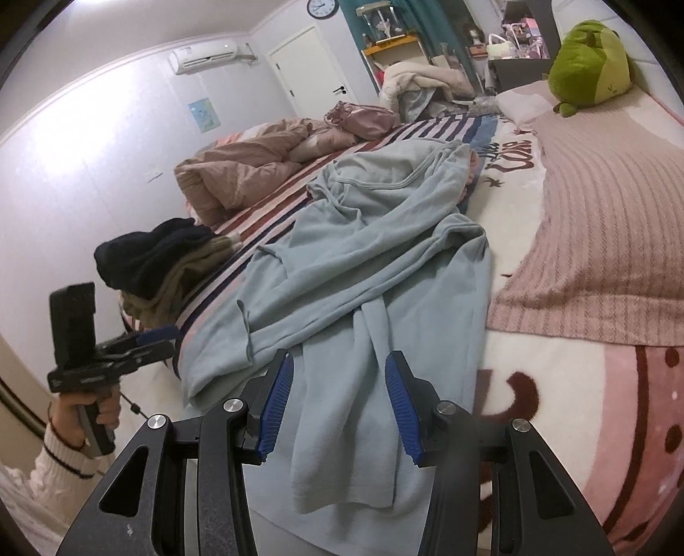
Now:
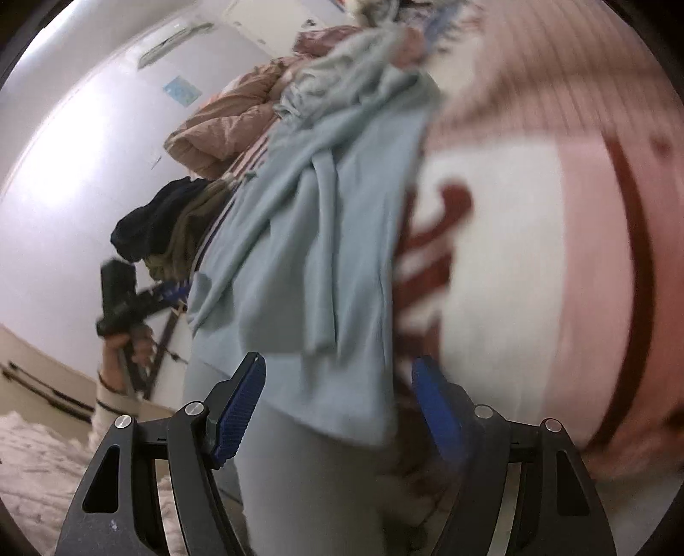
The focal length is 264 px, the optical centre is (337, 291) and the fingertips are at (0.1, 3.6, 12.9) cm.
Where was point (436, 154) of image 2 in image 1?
[503, 336]
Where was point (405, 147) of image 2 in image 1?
[473, 318]
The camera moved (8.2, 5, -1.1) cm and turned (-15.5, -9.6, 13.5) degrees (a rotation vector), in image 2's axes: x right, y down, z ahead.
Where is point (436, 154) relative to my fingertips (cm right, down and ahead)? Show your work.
In image 1: (503, 336)
Lens distortion: too large to triangulate
Depth by eye: about 15.5 cm
Right of the camera: about 6.9 cm
Down from the camera: about -9.5 cm
Offset = (right, down, depth) - fingertips = (6.9, -9.5, 15.5) - (0.1, 3.6, 12.9) = (6.8, -13.1, 2.6) cm
Is that point where the fingertips would close? no
